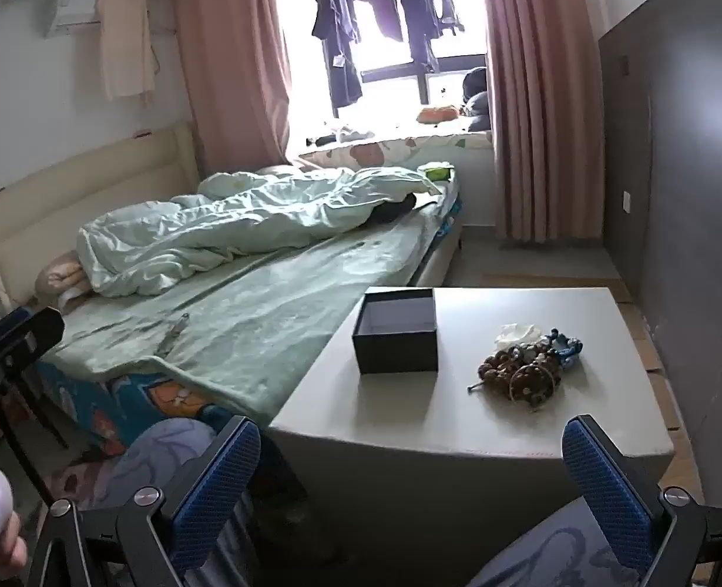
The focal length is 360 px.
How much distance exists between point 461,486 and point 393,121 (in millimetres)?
2685

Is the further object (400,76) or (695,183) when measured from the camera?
(400,76)

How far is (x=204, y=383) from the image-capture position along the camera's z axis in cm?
47.0

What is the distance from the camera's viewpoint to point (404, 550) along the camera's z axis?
449 mm

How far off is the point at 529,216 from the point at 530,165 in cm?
27.1

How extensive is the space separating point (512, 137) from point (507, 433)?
1.650 m

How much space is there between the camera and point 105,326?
2.638ft

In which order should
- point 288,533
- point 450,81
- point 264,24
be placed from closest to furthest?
1. point 288,533
2. point 264,24
3. point 450,81

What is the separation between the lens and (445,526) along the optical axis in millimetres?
364

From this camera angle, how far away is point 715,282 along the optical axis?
533 mm

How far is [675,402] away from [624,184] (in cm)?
98.6

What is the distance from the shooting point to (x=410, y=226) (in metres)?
1.040

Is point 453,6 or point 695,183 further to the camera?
point 453,6

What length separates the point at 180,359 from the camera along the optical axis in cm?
57.0

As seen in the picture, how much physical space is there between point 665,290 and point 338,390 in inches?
41.96

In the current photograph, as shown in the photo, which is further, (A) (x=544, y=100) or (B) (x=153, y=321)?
(A) (x=544, y=100)

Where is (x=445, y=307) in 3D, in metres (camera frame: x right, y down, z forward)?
(0.134, 0.021, 0.567)

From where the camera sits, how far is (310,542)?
0.473 m

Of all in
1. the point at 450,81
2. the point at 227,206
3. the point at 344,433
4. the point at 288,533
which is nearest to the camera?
the point at 344,433

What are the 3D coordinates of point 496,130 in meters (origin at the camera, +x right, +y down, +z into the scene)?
(0.641, -0.819, 1.570)

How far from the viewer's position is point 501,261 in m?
1.711

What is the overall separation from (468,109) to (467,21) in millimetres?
1050

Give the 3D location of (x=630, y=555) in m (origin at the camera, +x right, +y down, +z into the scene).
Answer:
(0.059, 0.059, 0.048)
